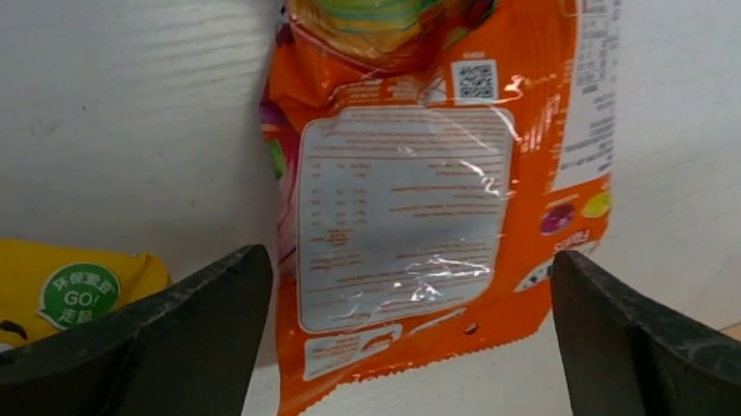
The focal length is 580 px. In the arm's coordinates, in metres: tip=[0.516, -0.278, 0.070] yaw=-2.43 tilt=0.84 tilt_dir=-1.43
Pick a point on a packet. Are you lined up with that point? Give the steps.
Packet: at (440, 162)
Spot straight below the gripper: (382, 247)
Error right in the image ≈ 0.016 m
Error up in the image ≈ 0.023 m
Image right, in the arm's axes = (cos(yaw), sin(yaw)) = (cos(-2.43), sin(-2.43)) = (-0.757, -0.653)
Image up, in the arm's axes = (-sin(yaw), cos(yaw)) = (0.653, -0.757)
Move = error right * image right + error up * image up = 0.016 * (-0.757, -0.653) + 0.023 * (0.653, -0.757) = (0.003, -0.028) m
Goal = tip + move = (0.516, -0.278) + (0.003, -0.028) = (0.519, -0.306) m
Distance to move = sqrt(0.003^2 + (-0.028)^2) = 0.028 m
Lined up (within 0.02 m)? 0.028 >= 0.02, so no
